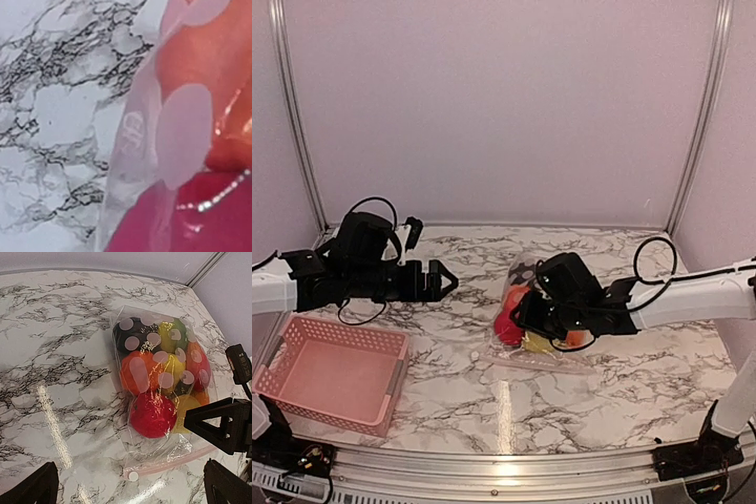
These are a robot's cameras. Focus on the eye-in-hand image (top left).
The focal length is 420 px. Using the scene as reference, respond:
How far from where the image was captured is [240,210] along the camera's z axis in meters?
0.098

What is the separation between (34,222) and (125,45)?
4.72 inches

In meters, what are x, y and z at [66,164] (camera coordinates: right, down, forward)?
(-0.035, 0.022, 0.243)

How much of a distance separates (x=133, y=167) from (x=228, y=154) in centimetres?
11.0

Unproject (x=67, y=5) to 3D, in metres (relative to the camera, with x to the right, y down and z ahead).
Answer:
(-0.040, -0.083, 0.278)

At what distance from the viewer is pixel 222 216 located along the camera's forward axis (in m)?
0.101

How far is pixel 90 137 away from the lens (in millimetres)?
236

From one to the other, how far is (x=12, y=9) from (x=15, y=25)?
0.061 feet

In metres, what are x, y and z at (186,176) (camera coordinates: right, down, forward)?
(0.016, 0.013, 0.109)

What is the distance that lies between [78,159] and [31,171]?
4.2 centimetres

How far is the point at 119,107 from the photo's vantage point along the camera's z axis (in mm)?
229

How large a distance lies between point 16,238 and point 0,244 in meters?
0.018

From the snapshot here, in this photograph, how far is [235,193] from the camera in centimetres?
9.9

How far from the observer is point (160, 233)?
0.377ft

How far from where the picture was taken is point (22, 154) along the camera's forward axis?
0.886 ft

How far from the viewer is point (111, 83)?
0.236 metres

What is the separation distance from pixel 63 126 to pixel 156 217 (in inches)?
5.64

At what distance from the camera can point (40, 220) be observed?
0.246 m
